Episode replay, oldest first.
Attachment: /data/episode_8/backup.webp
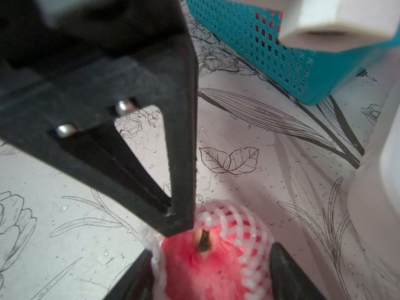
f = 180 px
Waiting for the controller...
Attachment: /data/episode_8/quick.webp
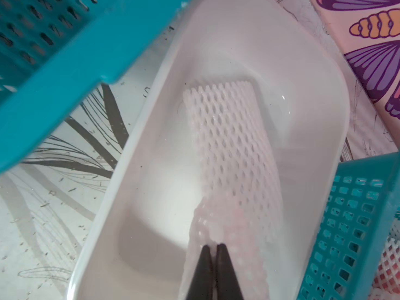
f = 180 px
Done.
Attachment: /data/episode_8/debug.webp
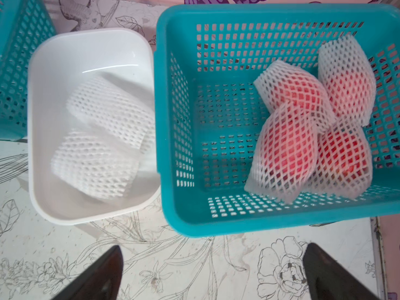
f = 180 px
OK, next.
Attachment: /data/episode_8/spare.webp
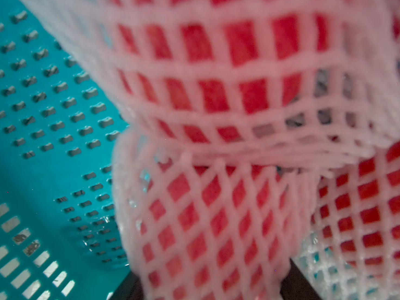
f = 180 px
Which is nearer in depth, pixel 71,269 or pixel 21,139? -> pixel 21,139
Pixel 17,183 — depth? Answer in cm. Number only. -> 13.8
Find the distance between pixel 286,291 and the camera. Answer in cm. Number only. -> 5.7
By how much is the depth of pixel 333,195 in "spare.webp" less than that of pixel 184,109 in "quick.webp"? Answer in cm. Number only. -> 9.8
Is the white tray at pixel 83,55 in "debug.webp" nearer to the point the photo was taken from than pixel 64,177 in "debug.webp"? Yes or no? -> No
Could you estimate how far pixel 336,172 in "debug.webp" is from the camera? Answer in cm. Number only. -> 23.5
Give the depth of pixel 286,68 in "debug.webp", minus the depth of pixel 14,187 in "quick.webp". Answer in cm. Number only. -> 11.9
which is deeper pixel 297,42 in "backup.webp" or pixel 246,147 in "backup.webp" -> pixel 246,147 in "backup.webp"
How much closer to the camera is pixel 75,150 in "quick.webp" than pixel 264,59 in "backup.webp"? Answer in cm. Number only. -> 7.6
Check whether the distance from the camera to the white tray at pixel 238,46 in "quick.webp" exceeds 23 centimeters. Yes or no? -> No
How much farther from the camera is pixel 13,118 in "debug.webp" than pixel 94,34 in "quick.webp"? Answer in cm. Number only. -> 20.5
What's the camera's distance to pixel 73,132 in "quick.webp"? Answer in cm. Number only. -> 15.4
